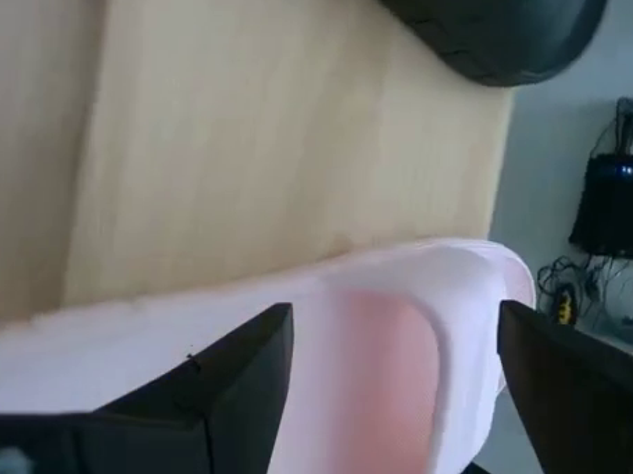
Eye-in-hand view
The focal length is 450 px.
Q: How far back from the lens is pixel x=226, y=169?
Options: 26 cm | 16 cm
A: 16 cm
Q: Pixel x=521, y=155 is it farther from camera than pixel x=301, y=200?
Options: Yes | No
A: Yes
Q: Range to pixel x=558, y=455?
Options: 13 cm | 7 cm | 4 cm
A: 7 cm
